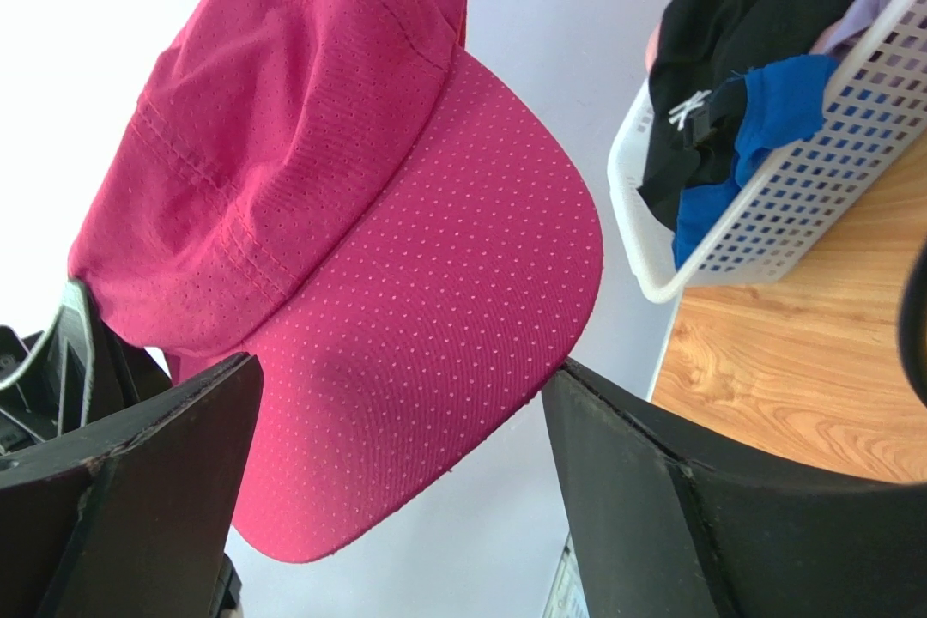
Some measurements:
The forward distance from the fingertips along the approach axis to the white basket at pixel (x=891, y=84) is 229 millimetres.
I need to move sideways to line up with the light pink hat at pixel (x=342, y=226), and the move is 17 millimetres left.
For the fingertips to be even with the light pink hat at pixel (x=342, y=226), the arm must advance 45 millimetres.
Aligning the TCP with the white basket requires a shift to the right.
